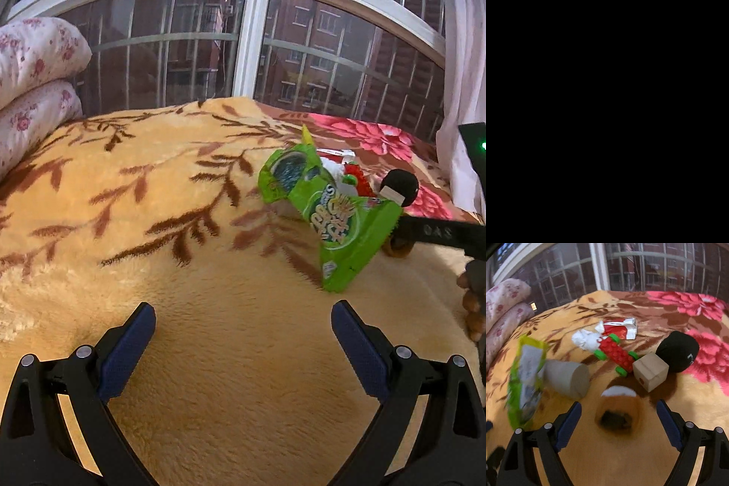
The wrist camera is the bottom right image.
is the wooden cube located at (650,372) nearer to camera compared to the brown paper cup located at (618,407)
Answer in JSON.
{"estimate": false}
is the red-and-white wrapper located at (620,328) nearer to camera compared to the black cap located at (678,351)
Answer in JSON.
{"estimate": false}
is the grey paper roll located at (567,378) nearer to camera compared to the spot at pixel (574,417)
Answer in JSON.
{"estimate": false}
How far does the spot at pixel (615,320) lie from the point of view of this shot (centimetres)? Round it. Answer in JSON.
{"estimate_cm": 22}
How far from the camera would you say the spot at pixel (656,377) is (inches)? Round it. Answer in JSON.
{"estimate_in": 5}
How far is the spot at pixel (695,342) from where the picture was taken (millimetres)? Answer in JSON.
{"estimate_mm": 122}
